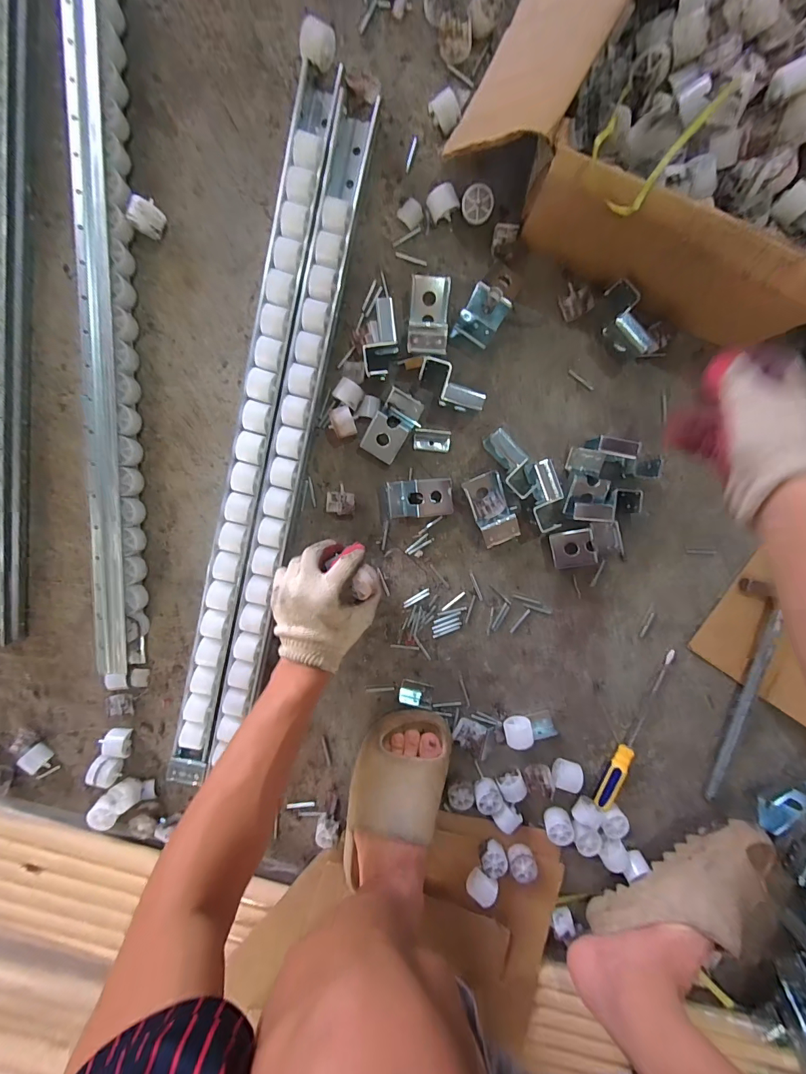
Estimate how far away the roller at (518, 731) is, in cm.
52.9
